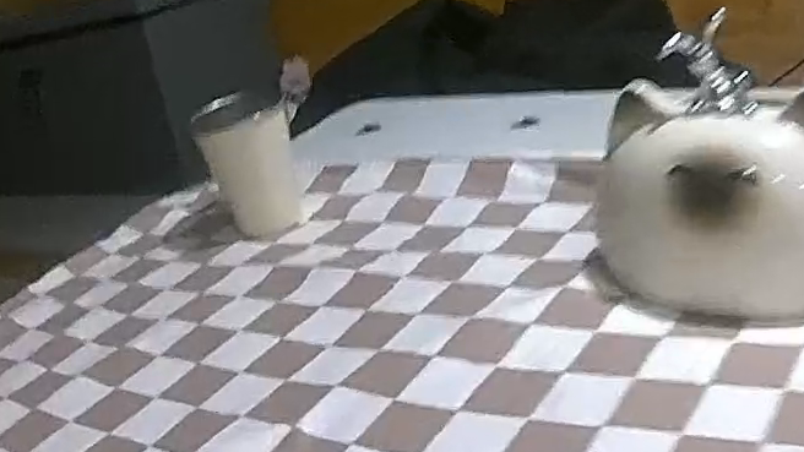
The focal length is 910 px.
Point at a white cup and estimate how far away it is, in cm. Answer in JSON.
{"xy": [244, 134], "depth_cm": 68.6}
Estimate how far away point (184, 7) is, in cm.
152.9
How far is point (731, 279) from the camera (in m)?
0.473
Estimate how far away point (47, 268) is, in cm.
143.7
